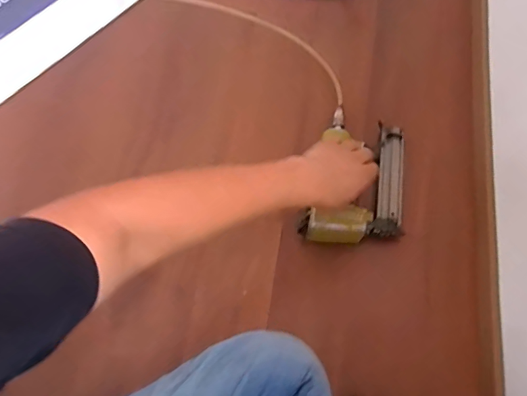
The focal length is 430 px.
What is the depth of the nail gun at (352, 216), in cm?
72.9
